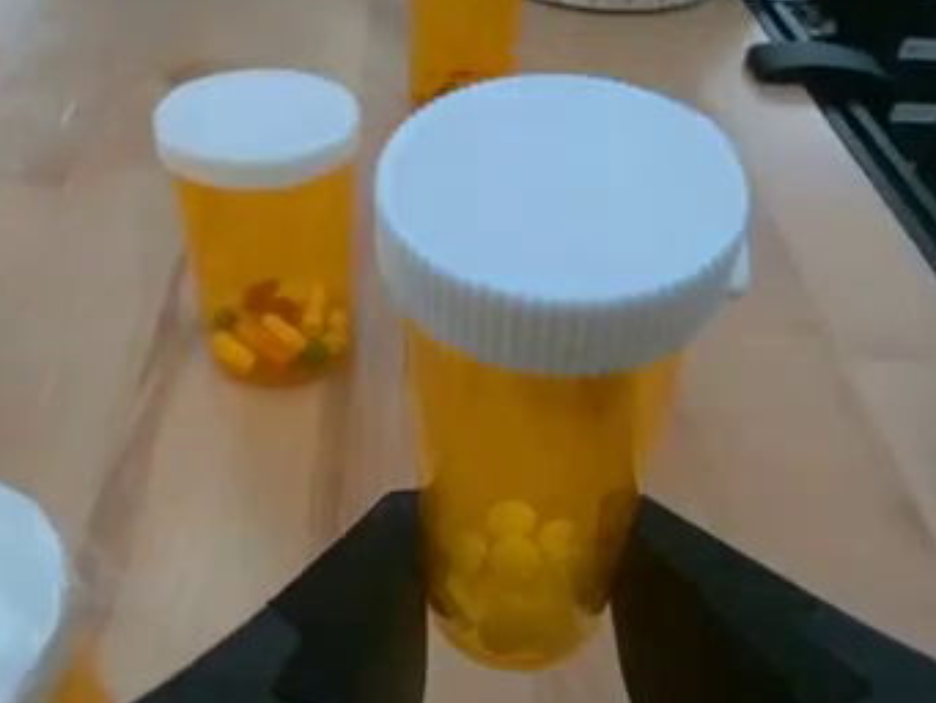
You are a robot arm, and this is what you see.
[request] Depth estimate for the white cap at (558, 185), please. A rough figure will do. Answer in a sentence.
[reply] It's 0.06 metres away.
